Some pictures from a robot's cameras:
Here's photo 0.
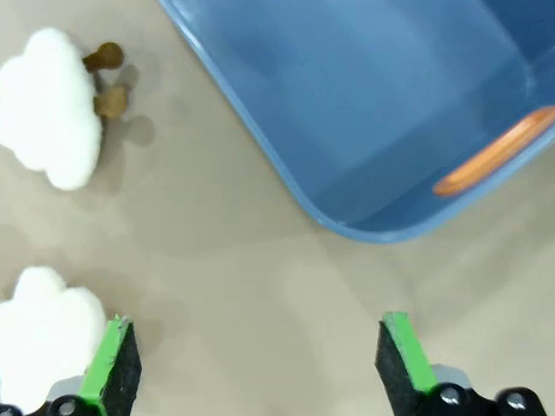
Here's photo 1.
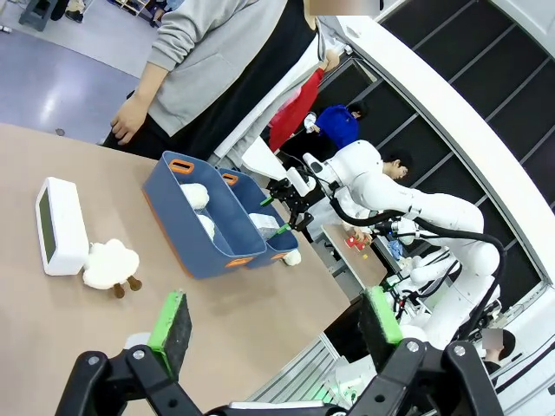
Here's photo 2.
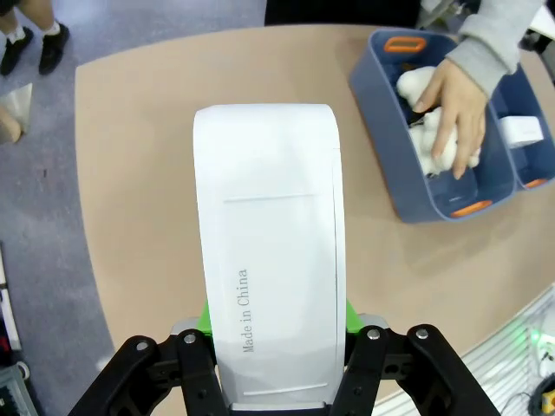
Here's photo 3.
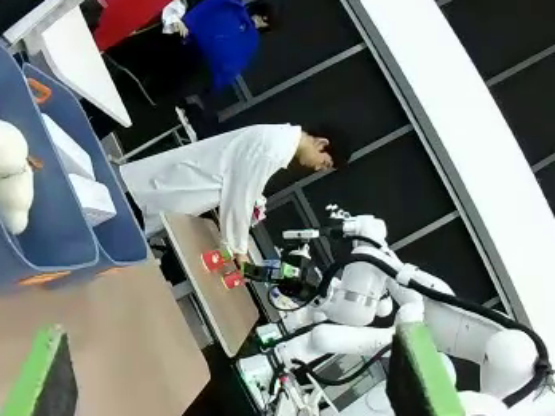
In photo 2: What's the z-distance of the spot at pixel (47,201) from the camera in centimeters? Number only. 114.8
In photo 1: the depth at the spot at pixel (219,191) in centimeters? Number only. 79.1
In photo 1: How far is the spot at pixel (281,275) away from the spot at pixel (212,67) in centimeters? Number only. 60.1
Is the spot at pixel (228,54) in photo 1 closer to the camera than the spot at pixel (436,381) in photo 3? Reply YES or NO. NO
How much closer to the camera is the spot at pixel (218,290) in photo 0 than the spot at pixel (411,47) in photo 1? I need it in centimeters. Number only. 352.7
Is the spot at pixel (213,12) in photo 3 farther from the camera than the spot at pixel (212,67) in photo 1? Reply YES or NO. YES
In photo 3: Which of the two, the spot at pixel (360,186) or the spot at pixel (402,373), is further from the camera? spot at pixel (360,186)
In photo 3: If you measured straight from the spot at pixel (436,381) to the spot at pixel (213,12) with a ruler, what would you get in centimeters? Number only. 309.2
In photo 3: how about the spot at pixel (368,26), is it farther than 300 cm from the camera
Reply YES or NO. YES
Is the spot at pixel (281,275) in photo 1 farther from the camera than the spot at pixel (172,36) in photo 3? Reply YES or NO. NO
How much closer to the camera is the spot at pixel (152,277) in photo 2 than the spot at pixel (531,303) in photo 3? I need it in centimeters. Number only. 360.4
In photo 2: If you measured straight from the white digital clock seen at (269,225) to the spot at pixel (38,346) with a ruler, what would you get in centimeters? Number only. 155.0
